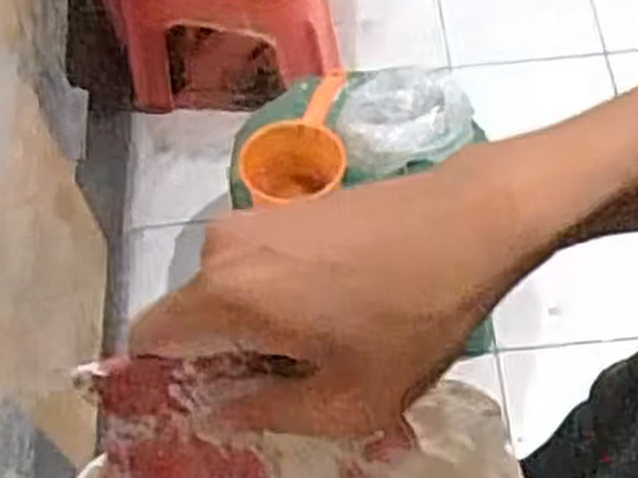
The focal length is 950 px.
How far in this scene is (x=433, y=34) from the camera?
1743 mm

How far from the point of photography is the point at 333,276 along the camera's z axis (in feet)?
0.92

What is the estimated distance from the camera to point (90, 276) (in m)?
1.28

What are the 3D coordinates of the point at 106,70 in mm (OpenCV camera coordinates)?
(-331, -264, 1529)

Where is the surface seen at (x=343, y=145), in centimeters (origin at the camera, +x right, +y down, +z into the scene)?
(3.4, -12.2, 125.0)

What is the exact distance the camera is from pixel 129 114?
1.60 metres

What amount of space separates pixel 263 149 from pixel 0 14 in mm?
345

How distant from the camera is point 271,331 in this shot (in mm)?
281

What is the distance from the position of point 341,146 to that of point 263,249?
0.97 metres

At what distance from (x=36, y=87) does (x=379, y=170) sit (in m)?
0.44

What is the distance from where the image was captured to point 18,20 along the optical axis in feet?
3.86

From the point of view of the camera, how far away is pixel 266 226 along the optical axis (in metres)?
0.29

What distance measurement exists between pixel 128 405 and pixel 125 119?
1329 millimetres

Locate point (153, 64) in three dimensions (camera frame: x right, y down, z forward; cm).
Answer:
(-26.2, -27.7, 154.9)

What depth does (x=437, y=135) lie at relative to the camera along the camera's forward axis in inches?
50.77

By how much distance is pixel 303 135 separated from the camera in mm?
1247
